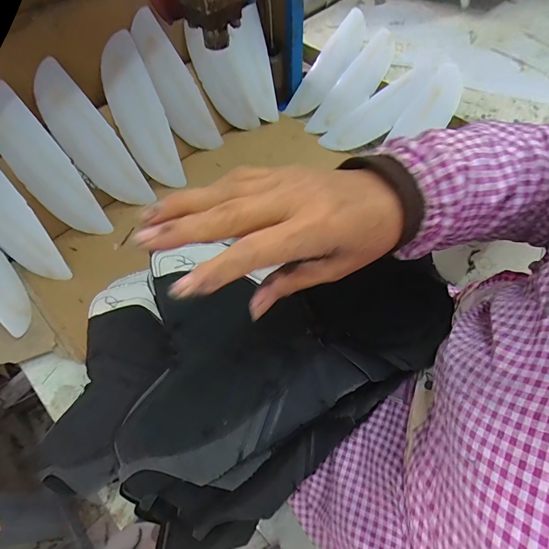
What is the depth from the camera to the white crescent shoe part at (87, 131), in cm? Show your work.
Edge pixels: (38, 66), (148, 204)
Real span across the line of sight ≈ 25.7 cm
Span in pixels = √((148 - 38)² + (204 - 66)²) = 176 px
Focal length ≈ 360 px
Depth = focal length × real span / span in pixels = 360 × 25.7 / 176 = 52.6 cm
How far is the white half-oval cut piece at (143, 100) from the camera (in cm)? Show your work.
Edge pixels: (112, 35), (179, 187)
Real span across the line of sight ≈ 25.8 cm
Span in pixels = √((179 - 112)² + (187 - 35)²) = 166 px
Depth = focal length × real span / span in pixels = 360 × 25.8 / 166 = 56.0 cm
